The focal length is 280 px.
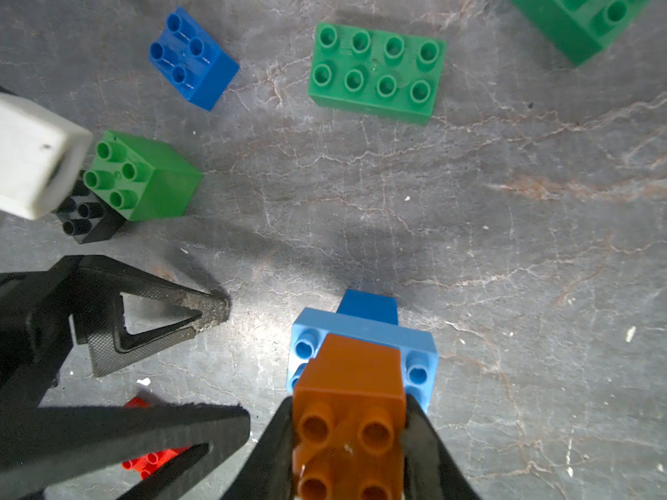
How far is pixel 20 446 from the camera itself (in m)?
0.073

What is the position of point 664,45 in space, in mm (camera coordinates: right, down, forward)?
(161, -93, 126)

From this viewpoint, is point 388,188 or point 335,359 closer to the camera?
point 335,359

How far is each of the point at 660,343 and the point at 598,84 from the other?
137 millimetres

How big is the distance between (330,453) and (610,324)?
174 millimetres

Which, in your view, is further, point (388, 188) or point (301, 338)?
point (388, 188)

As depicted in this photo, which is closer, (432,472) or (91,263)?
(432,472)

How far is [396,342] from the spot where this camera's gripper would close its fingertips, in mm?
32

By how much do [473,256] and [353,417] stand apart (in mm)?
118

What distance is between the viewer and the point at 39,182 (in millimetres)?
93

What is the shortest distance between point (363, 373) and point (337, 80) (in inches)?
5.01

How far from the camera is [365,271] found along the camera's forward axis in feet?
0.568

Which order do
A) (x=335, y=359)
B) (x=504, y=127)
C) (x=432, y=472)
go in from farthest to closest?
(x=504, y=127) > (x=335, y=359) > (x=432, y=472)

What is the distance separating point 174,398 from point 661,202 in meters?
0.328

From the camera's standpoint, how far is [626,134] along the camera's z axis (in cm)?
13.5

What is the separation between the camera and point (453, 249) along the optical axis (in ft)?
0.527

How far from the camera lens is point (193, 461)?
10.5cm

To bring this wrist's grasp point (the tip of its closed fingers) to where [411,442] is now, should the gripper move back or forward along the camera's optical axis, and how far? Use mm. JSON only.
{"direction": "back", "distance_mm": 22}

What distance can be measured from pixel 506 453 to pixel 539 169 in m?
0.166

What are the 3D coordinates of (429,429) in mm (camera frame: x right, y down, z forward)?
(26, 45, 75)

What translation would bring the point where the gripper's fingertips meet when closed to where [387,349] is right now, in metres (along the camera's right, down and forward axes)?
(0.015, -0.015, 0.011)

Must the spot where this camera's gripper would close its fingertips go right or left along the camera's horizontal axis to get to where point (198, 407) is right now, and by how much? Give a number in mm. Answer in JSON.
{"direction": "left", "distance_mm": 55}

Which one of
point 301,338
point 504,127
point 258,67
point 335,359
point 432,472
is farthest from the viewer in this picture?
point 258,67

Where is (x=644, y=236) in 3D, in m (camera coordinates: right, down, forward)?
(0.167, -0.007, 0.140)

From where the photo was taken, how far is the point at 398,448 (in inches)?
2.99

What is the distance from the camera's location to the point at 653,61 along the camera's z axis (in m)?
0.128

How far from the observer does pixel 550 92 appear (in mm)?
139
